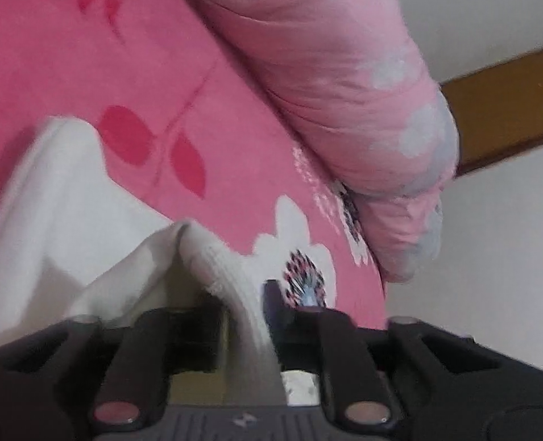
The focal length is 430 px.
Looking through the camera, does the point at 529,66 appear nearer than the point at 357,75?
No

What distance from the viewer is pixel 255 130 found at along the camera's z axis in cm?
46.4

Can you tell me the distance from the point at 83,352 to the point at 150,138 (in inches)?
8.38

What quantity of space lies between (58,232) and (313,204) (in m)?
0.472

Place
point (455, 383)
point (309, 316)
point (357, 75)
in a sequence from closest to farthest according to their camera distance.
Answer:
point (455, 383), point (309, 316), point (357, 75)

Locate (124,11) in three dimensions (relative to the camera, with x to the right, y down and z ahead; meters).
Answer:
(-0.108, -0.155, 0.274)

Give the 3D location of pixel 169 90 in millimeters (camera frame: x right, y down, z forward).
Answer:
(-78, -101, 310)

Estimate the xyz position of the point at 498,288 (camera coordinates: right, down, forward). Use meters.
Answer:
(0.994, 0.308, 1.646)

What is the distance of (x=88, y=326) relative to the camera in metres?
0.089

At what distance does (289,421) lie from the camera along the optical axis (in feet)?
0.202

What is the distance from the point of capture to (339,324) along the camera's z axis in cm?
9.8

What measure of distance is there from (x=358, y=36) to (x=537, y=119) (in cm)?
218.2

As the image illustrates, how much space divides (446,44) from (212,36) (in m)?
2.542

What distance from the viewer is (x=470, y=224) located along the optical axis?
1.918 m

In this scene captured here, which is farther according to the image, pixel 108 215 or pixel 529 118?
pixel 529 118

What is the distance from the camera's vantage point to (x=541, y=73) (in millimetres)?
2235

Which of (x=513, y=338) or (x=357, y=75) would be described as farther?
(x=513, y=338)

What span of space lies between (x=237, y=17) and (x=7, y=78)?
30.3 centimetres

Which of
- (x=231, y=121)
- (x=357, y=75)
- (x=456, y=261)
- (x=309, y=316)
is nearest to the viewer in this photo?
(x=309, y=316)

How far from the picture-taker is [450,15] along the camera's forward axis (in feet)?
7.515

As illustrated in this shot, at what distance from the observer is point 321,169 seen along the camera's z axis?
0.726m

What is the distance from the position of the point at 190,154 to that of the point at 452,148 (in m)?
0.677

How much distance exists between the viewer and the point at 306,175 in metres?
0.608
